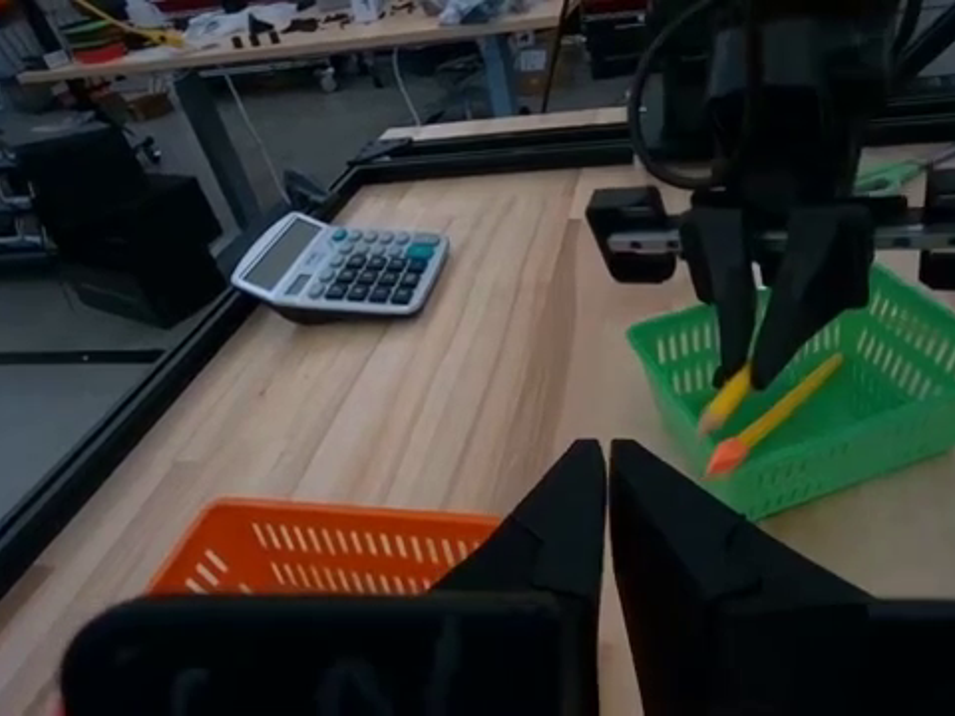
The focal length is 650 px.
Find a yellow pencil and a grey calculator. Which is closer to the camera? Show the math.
Yellow pencil: pixel (735, 448), depth ≈ 27.3 cm
Grey calculator: pixel (327, 271), depth ≈ 51.4 cm
Comparison: 27.3 < 51.4
Answer: yellow pencil
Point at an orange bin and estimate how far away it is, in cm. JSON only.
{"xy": [261, 547], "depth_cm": 29.2}
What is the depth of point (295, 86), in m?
3.922
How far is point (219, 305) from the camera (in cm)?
50.8
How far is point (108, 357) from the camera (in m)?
2.155
